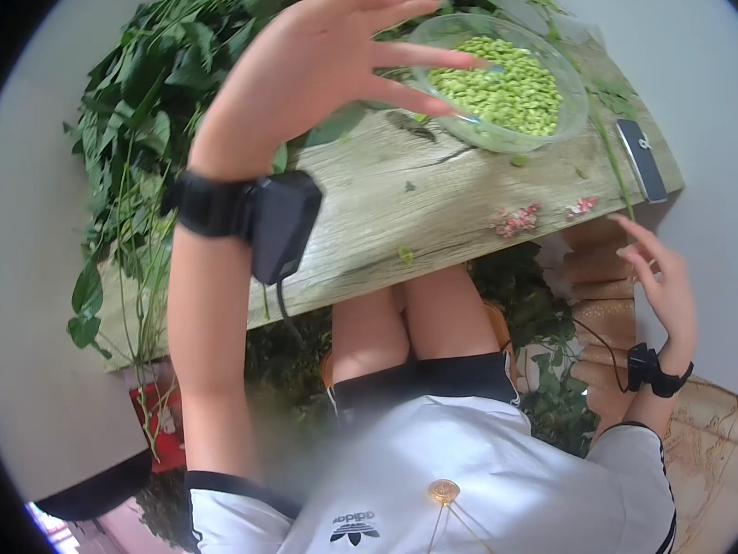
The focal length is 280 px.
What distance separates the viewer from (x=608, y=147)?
261mm

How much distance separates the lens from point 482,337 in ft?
1.548

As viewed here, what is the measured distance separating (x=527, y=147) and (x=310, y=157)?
0.276m

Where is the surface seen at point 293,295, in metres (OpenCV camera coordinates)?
(-0.086, 0.021, 0.316)

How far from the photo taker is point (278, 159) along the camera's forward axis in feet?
1.027

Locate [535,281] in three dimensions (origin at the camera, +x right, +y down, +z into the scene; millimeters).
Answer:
(650, 19, 974)

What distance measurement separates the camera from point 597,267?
28.16 inches

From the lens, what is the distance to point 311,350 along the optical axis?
0.967 m

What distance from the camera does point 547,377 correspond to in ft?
3.085

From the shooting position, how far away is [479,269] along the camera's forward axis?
3.381 ft

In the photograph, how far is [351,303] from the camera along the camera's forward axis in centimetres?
48.2

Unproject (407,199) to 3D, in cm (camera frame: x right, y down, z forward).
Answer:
(4.2, -8.6, 30.7)

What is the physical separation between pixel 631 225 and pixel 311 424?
1043mm

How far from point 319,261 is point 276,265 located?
0.153m

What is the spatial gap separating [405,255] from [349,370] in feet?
0.945

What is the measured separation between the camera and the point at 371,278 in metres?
0.306
